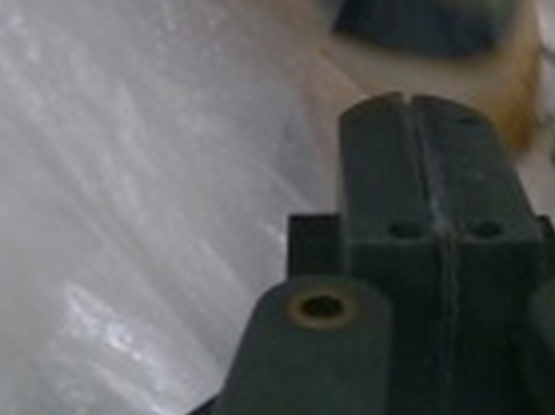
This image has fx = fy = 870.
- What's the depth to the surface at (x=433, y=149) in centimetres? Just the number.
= 9.6
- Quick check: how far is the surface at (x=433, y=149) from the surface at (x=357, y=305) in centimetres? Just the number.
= 3.1
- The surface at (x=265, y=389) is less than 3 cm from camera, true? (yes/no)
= No
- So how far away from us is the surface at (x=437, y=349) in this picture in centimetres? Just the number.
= 8.0
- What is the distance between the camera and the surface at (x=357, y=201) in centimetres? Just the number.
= 8.7
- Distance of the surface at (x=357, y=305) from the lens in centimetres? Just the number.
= 7.1
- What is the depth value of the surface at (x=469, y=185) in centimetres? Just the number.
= 8.8
